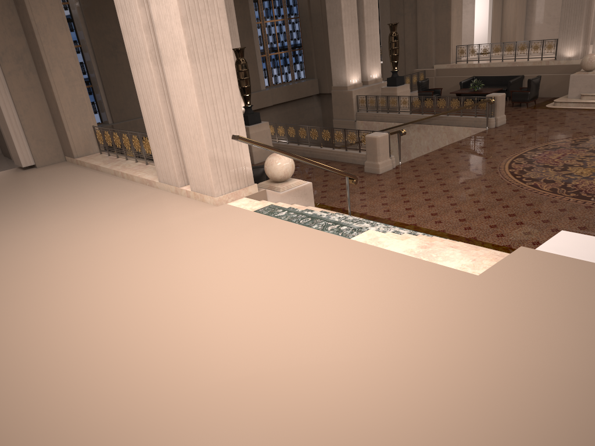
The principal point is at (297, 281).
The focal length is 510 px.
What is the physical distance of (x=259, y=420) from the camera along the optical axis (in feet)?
10.6

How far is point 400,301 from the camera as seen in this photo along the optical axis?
4.33 m

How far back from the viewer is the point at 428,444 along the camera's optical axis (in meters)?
2.88

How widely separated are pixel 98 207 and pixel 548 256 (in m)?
6.47

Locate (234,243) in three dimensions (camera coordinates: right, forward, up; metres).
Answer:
(-0.74, 5.98, 0.45)

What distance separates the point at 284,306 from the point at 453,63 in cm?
1809

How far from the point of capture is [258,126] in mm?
13252

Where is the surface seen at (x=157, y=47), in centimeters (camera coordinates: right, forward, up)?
(-198, 722, 331)

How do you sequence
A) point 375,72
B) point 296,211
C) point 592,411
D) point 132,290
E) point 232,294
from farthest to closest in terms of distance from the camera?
1. point 375,72
2. point 296,211
3. point 132,290
4. point 232,294
5. point 592,411

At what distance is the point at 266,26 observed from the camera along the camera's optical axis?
22.8m

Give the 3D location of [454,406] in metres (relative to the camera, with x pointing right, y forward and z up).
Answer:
(0.96, 3.13, -0.76)

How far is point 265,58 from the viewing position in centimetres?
2323

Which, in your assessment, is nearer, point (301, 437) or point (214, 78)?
point (301, 437)

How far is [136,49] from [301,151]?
262 inches

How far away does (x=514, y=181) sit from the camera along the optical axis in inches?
382

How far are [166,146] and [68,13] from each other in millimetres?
13452

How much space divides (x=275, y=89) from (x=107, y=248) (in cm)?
1854

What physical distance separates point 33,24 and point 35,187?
10.9ft

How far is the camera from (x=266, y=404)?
3.35m

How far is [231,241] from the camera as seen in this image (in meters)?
6.04

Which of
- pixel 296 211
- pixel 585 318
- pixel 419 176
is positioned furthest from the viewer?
pixel 419 176

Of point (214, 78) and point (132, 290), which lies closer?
point (132, 290)

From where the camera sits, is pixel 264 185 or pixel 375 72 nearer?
pixel 264 185
